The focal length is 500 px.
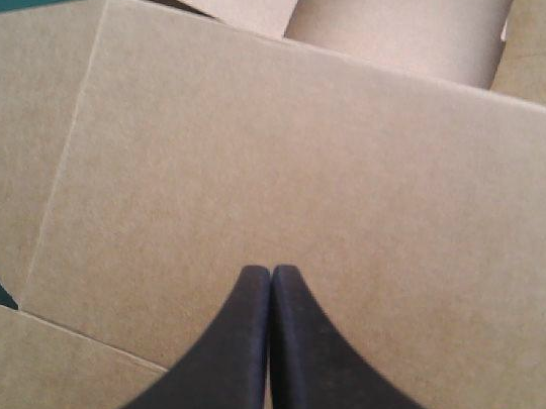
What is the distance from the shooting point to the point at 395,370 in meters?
0.235

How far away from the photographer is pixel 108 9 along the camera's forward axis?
0.259 meters

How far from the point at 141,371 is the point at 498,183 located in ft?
0.635

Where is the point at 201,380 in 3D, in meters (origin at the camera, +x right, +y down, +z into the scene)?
(-0.010, 0.025, 0.074)

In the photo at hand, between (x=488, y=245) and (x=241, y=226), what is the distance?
11.3 cm

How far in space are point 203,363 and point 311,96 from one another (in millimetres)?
178

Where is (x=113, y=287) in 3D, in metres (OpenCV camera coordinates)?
(-0.082, 0.042, 0.259)

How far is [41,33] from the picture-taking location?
27.3 centimetres

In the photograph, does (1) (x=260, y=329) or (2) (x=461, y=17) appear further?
(2) (x=461, y=17)

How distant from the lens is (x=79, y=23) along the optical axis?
265 mm

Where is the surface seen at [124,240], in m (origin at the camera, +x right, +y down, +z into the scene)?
(-0.076, 0.019, 0.257)

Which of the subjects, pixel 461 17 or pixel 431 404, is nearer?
pixel 431 404

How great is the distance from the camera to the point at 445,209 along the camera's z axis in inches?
9.02

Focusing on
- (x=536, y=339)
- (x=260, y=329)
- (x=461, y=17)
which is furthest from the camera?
(x=461, y=17)

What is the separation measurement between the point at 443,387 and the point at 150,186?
167mm

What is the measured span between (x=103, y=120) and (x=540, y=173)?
211 millimetres

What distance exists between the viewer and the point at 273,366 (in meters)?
0.106

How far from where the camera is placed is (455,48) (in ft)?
1.048

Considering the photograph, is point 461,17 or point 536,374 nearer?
point 536,374

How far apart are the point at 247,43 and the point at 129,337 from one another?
0.159 m

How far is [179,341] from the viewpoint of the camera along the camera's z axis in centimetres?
25.3

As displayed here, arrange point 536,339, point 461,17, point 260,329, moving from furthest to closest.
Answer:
point 461,17 > point 536,339 > point 260,329

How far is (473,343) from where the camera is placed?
0.230 metres
